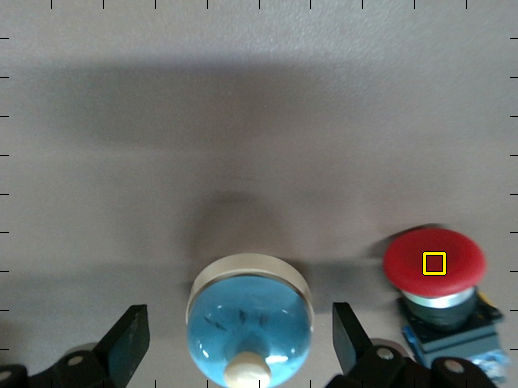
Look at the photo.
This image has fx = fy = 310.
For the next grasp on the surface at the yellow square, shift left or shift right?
right
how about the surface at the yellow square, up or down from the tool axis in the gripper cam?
up
